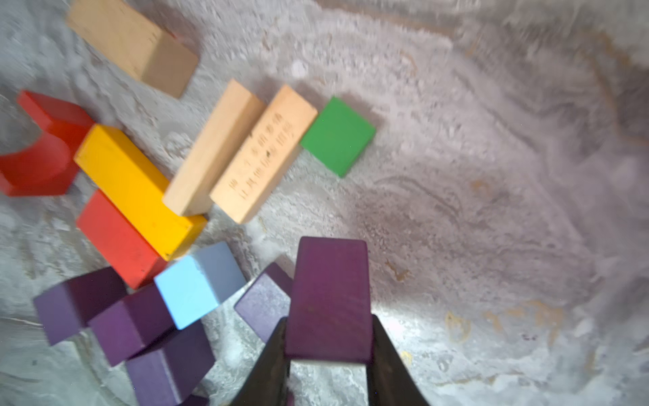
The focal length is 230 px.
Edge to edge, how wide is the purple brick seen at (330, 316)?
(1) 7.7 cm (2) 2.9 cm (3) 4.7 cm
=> 2
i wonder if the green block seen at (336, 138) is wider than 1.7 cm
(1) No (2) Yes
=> 2
